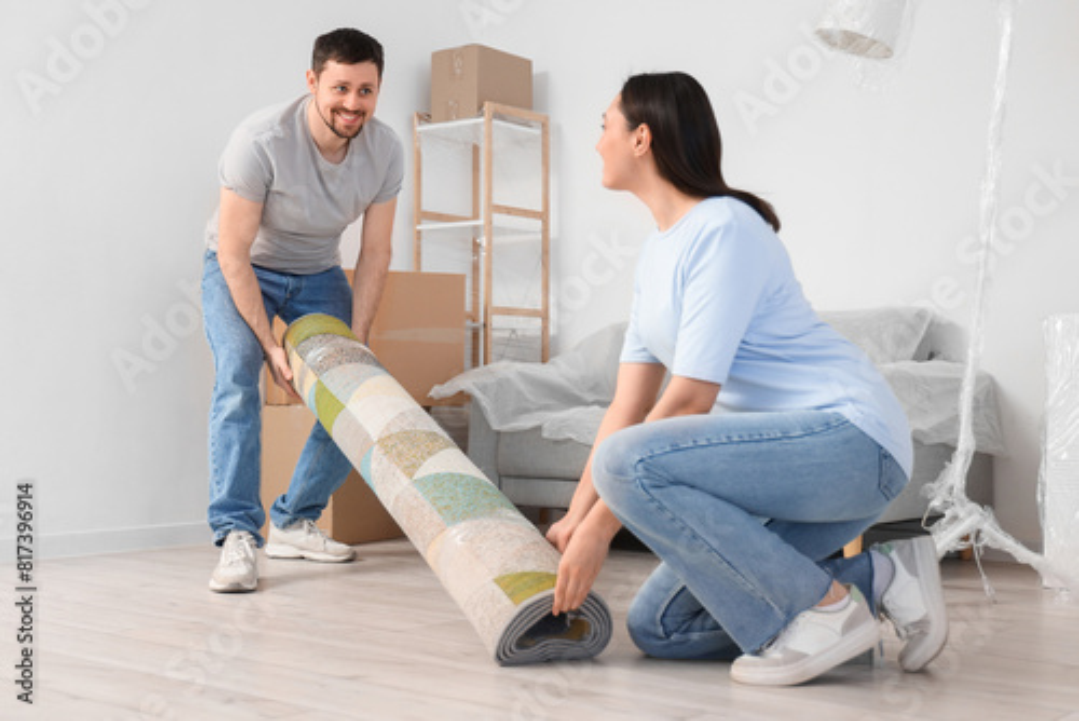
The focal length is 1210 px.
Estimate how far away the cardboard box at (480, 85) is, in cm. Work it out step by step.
Endpoints: (430, 83), (533, 83)
Actual span ≈ 35.4 cm
Span in pixels = 533 - 430 = 103 px
Depth = focal length × actual span / span in pixels = 1210 × 35.4 / 103 = 415.9 cm
